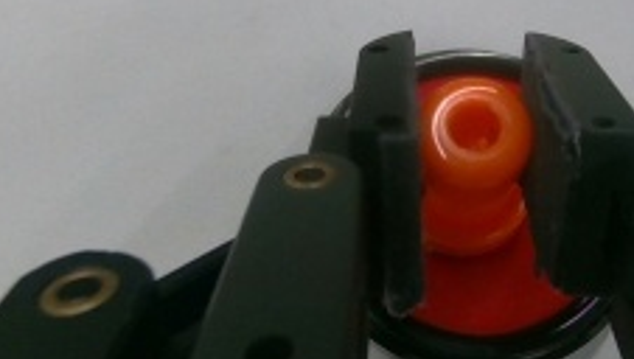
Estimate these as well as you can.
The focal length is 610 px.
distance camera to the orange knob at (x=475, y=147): 98 mm.
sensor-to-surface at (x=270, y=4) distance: 155 mm.
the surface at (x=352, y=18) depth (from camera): 151 mm.
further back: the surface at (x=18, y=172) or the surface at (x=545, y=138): The surface at (x=18, y=172).
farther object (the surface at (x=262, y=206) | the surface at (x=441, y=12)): The surface at (x=441, y=12).
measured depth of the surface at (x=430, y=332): 108 mm.
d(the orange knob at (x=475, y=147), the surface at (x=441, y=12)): 64 mm.
